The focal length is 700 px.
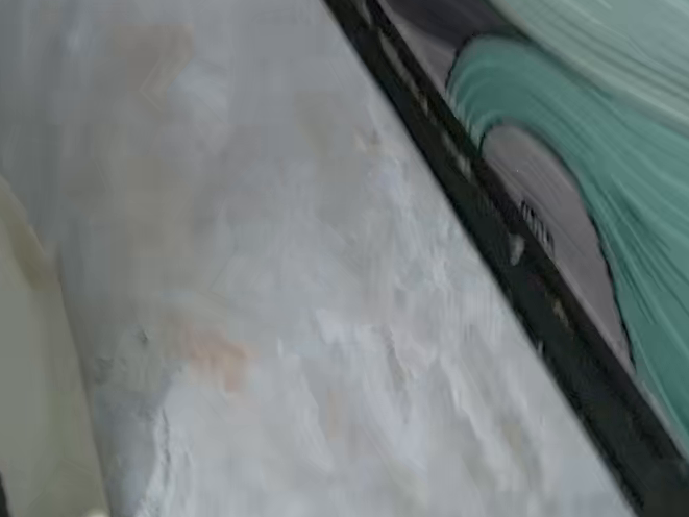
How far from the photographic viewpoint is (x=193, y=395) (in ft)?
1.173

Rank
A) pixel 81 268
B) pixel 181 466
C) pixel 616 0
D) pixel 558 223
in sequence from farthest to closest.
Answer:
pixel 558 223 > pixel 81 268 > pixel 181 466 > pixel 616 0

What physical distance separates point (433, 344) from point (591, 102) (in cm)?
14.1

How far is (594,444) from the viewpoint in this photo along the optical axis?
381 millimetres

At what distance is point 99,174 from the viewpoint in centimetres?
39.5

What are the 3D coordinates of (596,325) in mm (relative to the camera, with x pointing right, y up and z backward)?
(138, -30, -409)

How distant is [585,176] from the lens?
0.373 meters

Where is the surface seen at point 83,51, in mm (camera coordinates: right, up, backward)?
(-168, 124, -429)

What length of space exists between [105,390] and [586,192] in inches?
10.27

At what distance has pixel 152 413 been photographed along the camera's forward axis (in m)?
0.352

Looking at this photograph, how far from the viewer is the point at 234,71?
0.439 meters

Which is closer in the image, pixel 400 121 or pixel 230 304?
pixel 230 304

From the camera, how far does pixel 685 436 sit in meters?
0.384

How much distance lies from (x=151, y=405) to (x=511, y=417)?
17.8cm

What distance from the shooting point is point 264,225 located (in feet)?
1.304

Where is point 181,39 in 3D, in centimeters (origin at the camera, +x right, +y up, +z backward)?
(-10.7, 13.6, -44.3)

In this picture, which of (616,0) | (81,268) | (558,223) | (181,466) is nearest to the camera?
(616,0)

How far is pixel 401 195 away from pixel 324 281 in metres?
0.071

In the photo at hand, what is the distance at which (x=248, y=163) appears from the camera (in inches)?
16.23

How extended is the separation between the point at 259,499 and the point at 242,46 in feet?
0.831

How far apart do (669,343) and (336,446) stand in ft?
0.555

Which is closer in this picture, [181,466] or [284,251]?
[181,466]

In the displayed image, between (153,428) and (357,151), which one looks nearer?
(153,428)
